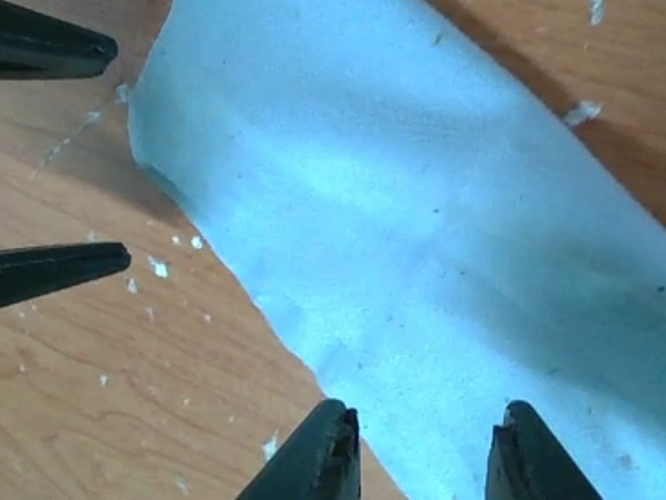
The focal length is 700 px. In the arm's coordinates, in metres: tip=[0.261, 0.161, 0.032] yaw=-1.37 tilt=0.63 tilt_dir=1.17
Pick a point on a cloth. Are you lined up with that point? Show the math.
Cloth: pixel (424, 233)
Going straight down, the gripper lands at: (503, 368)
Gap right in the image ≈ -0.015 m
Gap up in the image ≈ 0.021 m
Image right, in the arm's axes = (cos(yaw), sin(yaw)) = (cos(-1.37), sin(-1.37)) = (0.199, -0.980)
Image up, in the arm's axes = (-sin(yaw), cos(yaw)) = (0.980, 0.199)
Move = gap right · image right + gap up · image up = -0.015 · (0.199, -0.980) + 0.021 · (0.980, 0.199) = (0.018, 0.019) m
Goal = tip + move = (0.261, 0.161) + (0.018, 0.019) = (0.279, 0.180) m
Length of the move = √(0.018² + 0.019²) = 0.026 m
Lined up (within 0.02 m)? 0.026 ≥ 0.02, so no
